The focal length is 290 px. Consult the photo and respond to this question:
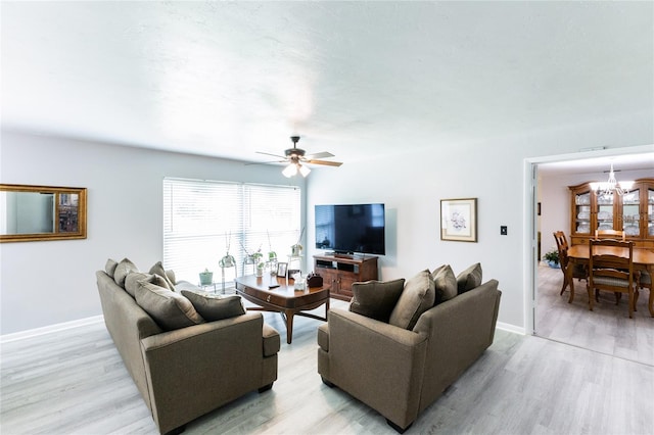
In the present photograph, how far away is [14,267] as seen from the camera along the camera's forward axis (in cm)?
336

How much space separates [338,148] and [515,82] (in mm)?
2488

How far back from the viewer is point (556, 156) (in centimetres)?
325

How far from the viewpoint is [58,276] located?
11.8ft

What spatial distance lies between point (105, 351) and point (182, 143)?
2.57 m

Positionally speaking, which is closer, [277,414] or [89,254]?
[277,414]

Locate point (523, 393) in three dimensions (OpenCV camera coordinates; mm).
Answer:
(1553, 1392, 2318)

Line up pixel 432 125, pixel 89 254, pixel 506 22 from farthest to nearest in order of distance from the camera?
pixel 89 254 > pixel 432 125 > pixel 506 22

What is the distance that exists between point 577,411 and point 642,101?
101 inches

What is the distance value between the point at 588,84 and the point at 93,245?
5.40 meters

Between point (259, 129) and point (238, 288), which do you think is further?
point (238, 288)

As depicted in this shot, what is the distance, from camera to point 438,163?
167 inches

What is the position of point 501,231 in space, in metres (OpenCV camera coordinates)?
(2.17, 0.17, 3.65)

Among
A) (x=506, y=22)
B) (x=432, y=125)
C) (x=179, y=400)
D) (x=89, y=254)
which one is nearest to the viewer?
(x=506, y=22)

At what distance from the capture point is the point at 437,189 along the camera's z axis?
4.25 meters

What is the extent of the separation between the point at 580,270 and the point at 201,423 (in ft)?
18.5

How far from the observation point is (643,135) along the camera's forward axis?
2.77m

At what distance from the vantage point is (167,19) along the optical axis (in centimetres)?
145

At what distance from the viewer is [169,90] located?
226 cm

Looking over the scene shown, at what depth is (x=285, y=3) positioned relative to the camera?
1342 mm

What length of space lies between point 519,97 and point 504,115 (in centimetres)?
47

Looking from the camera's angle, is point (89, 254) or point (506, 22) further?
point (89, 254)

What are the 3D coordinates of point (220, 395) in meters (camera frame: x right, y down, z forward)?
(-0.75, 1.26, 2.07)
